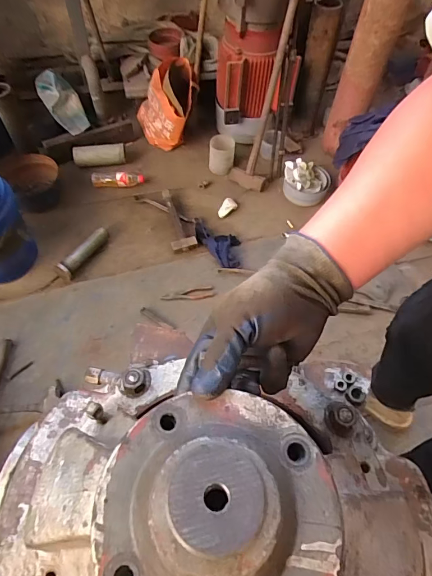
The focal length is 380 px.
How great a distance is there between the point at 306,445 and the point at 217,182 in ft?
5.018

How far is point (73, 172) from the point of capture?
171.1 centimetres

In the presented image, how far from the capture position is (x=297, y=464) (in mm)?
260

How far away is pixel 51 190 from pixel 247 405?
1594mm

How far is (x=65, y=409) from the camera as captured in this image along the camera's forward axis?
443 mm

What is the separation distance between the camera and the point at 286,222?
1613 mm

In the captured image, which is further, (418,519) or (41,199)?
(41,199)

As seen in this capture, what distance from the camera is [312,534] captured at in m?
0.238

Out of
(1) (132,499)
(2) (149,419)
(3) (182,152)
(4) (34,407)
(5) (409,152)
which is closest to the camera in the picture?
(1) (132,499)

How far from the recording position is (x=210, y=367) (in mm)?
282

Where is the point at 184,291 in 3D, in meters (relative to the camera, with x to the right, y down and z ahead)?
(-0.113, 0.013, 1.390)

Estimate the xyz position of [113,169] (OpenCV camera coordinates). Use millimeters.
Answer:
(-447, -515, 1677)

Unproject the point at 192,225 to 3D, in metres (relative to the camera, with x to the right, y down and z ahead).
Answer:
(-0.095, -0.254, 1.563)

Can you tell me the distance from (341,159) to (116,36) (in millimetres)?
1286

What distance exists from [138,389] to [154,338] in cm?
16.9

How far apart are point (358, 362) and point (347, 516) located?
3.648 feet

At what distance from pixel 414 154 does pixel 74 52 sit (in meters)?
2.083

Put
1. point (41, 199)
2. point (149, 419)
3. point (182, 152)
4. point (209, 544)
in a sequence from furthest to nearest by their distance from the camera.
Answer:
point (182, 152), point (41, 199), point (149, 419), point (209, 544)

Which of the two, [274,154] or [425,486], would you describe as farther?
[274,154]

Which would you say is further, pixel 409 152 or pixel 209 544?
pixel 409 152

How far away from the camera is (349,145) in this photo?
4.779ft

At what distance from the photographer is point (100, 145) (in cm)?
170.7

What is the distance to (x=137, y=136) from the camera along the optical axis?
179.2 cm
